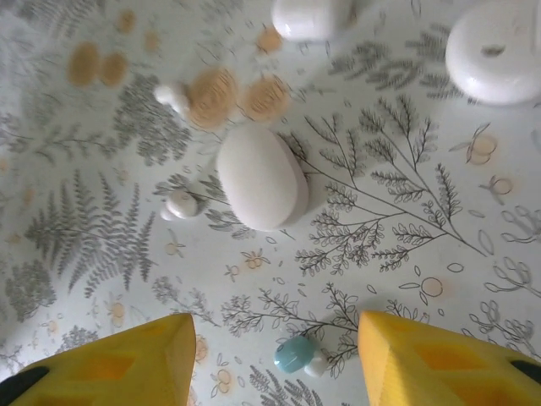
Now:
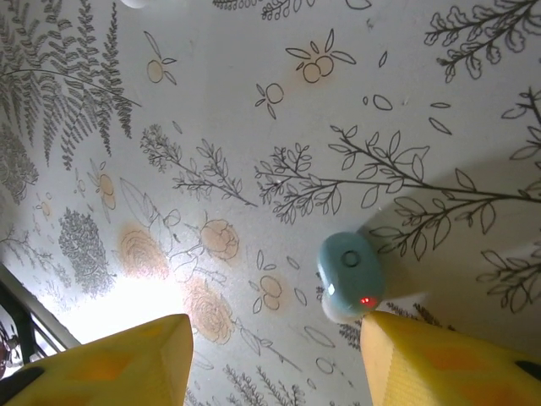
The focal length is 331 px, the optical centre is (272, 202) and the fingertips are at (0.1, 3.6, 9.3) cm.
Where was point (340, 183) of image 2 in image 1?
[263, 315]
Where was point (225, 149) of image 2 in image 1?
[206, 294]
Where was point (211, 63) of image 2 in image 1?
[204, 251]
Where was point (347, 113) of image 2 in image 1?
[266, 283]
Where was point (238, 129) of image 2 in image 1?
[214, 285]
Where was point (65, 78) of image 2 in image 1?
[106, 241]
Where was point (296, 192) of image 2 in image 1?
[241, 319]
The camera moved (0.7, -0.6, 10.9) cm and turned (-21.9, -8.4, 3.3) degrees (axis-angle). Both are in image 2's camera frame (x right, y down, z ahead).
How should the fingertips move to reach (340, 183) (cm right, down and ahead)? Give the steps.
Match in image 1: (263, 315)
Lens distortion: small
With the camera's turn undone = (263, 315) rotated by (21.9, 8.4, -3.3) degrees = (314, 183)
Disparity in x = 314 - 340 = -26 px
Pixels from centre = 314 - 272 = 42 px
Depth = (focal length · move right - pixels from centre · move ahead) / disparity = (331 · 0.7 - 42 · 10.9) / (-26) = (231.7 - 457.8) / (-26) = -226.1 / (-26) = 8.7 cm
Right of the camera = (x - centre x) · depth / focal length = (340 - 272) · 8.7 / 331 = 1.8 cm
Down from the camera = (y - centre y) · depth / focal length = (183 - 202) · 8.7 / 331 = -0.5 cm
Offset = (right, down, depth) - fingertips = (1.8, -0.5, 8.7) - (0.1, 3.6, 9.3) = (1.7, -4.1, -0.6) cm
Between the fingers? no
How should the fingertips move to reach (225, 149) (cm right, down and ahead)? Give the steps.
Match in image 1: (206, 294)
Lens distortion: small
With the camera's turn undone = (206, 294) rotated by (21.9, 8.4, -3.3) degrees = (259, 167)
Disparity in x = 259 - 225 = 34 px
Pixels from centre = 259 - 272 = -13 px
Depth = (focal length · move right - pixels from centre · move ahead) / disparity = (331 · 0.7 - (-13) · 10.9) / 34 = (231.7 - (-141.7)) / 34 = 373.4 / 34 = 11.0 cm
Right of the camera = (x - centre x) · depth / focal length = (225 - 272) · 11.0 / 331 = -1.6 cm
Down from the camera = (y - centre y) · depth / focal length = (149 - 202) · 11.0 / 331 = -1.8 cm
Offset = (right, down, depth) - fingertips = (-1.6, -1.8, 11.0) - (0.1, 3.6, 9.3) = (-1.7, -5.4, 1.7) cm
Between the fingers? no
